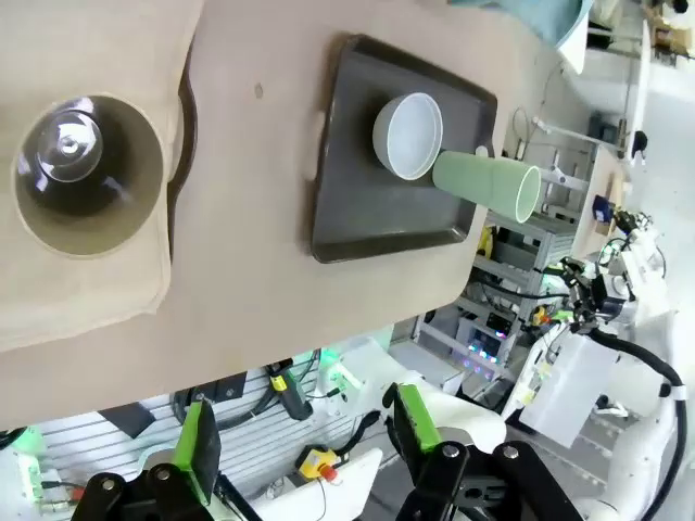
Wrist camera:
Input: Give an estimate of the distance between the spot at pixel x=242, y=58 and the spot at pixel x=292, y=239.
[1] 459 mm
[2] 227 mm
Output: [2] 227 mm
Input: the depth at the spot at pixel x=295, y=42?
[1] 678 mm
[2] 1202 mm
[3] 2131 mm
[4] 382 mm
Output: [4] 382 mm
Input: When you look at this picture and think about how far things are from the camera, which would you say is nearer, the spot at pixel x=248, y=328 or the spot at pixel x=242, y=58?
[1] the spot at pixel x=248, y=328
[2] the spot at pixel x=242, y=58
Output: [2] the spot at pixel x=242, y=58
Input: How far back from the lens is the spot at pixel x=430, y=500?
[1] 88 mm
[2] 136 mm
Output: [1] 88 mm
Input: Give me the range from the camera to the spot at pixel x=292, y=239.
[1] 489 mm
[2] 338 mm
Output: [1] 489 mm
